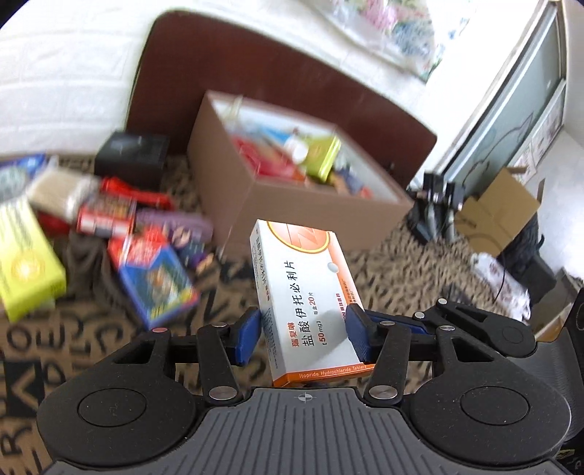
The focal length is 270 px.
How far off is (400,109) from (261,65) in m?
0.398

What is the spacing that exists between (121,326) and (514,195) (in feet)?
5.490

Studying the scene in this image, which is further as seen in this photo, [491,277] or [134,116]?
[491,277]

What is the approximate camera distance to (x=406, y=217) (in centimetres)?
67.7

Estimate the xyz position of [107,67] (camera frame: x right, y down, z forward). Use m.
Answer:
(-0.293, -0.273, 0.262)

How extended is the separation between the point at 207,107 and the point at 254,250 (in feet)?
0.976

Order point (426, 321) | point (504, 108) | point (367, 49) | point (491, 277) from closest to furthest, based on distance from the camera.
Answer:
point (426, 321) → point (367, 49) → point (491, 277) → point (504, 108)

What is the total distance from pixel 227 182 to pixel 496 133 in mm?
1352

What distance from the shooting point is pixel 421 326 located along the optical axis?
16.5 centimetres

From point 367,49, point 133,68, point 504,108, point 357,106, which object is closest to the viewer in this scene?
point 133,68

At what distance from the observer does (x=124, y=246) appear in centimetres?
21.6

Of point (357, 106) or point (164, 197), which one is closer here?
point (164, 197)

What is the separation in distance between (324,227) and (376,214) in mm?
91

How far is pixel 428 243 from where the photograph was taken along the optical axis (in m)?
0.660

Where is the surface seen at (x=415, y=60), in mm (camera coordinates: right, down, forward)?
(257, -430, 475)

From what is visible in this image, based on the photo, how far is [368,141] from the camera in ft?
2.119

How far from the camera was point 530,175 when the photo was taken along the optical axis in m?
1.824

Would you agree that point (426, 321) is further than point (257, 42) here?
No

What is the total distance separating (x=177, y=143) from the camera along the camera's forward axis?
0.417m

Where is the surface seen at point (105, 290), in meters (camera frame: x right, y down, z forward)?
(-0.187, 0.039, 0.209)

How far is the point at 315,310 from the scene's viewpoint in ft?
0.498

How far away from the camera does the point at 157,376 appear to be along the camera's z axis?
6.3cm

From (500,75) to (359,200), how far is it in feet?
3.368
